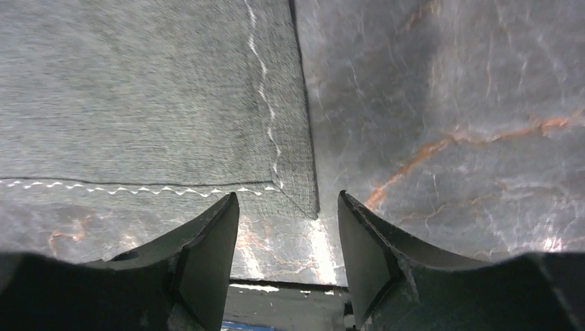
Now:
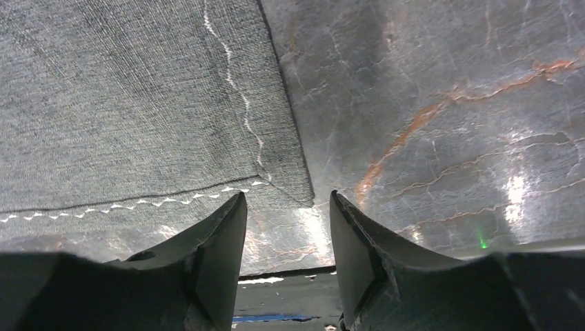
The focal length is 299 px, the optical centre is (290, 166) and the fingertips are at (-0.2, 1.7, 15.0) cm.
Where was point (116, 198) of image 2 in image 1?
[146, 182]
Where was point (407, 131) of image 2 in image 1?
[410, 162]
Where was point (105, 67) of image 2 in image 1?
[164, 67]
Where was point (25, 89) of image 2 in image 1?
[97, 76]
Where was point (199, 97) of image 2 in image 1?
[234, 103]
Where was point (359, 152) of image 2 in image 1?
[365, 174]
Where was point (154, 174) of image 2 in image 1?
[182, 165]
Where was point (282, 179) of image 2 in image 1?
[293, 189]
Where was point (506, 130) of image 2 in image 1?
[503, 176]
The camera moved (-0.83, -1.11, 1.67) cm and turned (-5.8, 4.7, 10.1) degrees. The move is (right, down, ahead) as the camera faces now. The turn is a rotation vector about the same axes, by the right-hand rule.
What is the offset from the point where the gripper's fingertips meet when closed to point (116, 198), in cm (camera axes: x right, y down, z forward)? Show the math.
Same point in image 1: (146, 182)
Lens distortion: small
With the camera's turn undone = (146, 182) rotated by (5.8, -4.7, -10.1) degrees = (118, 180)
Disparity in y = 180 - 198 = -18 px
Pixels from centre = 180 - 166 = 14 px
Depth = (focal length * move down - pixels from centre * move ahead) / disparity = (299 * (-1.11) - 14 * 1.67) / (-18) = (-331.89 - 23.38) / (-18) = -355.27 / (-18) = 19.7 cm
Right of the camera: about -11.6 cm
Down from the camera: about 2.2 cm
From the fingertips = (right, down, depth) - fingertips = (-11.6, 2.2, 19.7) - (-0.2, 1.7, 15.0) = (-11.4, 0.5, 4.7) cm
Would closing now pinch that exact spot? no
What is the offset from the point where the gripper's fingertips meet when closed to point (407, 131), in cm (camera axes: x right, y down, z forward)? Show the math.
Same point in image 1: (410, 162)
Lens distortion: small
With the camera's turn undone = (410, 162) rotated by (5.8, -4.7, -10.1) degrees = (378, 114)
Disparity in x = 378 - 407 = -29 px
Pixels from centre = 378 - 290 = 88 px
Depth = (focal length * move right - pixels from centre * move ahead) / disparity = (299 * (-0.83) - 88 * 1.67) / (-29) = (-248.17 - 146.96) / (-29) = -395.13 / (-29) = 13.6 cm
Right of the camera = (x - centre x) * depth / focal length = (407 - 290) * 13.6 / 299 = 5.3 cm
Down from the camera = (y - centre y) * depth / focal length = (131 - 166) * 13.6 / 299 = -1.6 cm
From the fingertips = (right, down, depth) - fingertips = (5.3, -1.6, 13.6) - (-0.2, 1.7, 15.0) = (5.5, -3.3, -1.4) cm
Would closing now pinch that exact spot? no
